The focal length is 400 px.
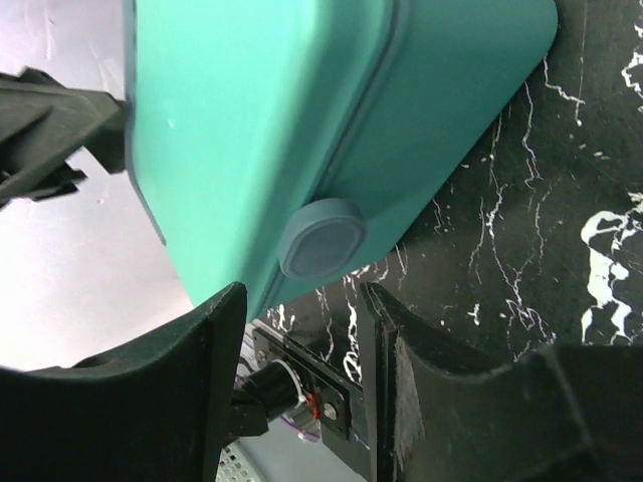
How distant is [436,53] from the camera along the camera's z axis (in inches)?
5.37

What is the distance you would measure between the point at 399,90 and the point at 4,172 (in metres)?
0.22

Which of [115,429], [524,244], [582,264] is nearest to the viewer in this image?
[115,429]

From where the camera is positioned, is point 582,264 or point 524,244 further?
point 524,244

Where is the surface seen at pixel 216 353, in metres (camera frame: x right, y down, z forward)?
(-0.028, 0.029, 0.104)

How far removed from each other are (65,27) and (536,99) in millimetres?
586

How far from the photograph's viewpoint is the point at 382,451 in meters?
0.10

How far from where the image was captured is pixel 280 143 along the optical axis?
0.13 metres

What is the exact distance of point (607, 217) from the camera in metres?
0.19

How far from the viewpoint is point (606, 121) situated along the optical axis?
7.19 inches

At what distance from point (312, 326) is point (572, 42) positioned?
344 millimetres

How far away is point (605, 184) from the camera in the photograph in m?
0.19

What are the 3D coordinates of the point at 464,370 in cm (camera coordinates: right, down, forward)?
(2.3, 2.1, 6.4)

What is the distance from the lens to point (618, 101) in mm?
177

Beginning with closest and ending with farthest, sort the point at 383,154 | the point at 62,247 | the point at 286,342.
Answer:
the point at 383,154
the point at 286,342
the point at 62,247

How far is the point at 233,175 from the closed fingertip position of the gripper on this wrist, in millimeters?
52

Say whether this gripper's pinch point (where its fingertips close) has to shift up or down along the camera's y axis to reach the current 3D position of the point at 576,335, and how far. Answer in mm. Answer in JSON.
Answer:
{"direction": "down", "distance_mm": 35}

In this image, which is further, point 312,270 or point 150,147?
point 150,147

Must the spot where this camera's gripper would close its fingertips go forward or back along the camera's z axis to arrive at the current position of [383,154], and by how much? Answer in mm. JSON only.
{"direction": "forward", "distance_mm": 22}

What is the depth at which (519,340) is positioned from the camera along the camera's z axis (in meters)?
0.25

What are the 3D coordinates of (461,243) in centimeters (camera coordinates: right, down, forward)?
(9.3, -0.1, 26.2)

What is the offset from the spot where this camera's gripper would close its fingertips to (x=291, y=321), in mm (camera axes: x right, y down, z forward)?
(-29, 77, 332)

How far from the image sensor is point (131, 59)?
0.21 m

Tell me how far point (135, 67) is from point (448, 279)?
235 mm

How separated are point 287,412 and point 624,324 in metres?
0.42

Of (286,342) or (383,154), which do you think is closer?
(383,154)

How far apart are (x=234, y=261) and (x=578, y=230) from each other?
17.6cm
